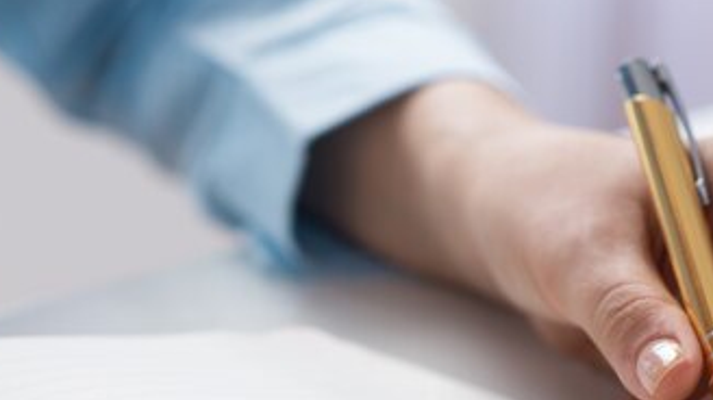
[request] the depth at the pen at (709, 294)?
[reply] The distance between the camera and the pen at (709, 294) comes out to 67.6cm.
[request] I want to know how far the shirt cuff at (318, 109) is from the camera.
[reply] The shirt cuff at (318, 109) appears at a camera distance of 86.1cm.
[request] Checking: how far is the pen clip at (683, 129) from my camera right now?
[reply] Along the camera's viewing axis, the pen clip at (683, 129) is 74.4cm out.
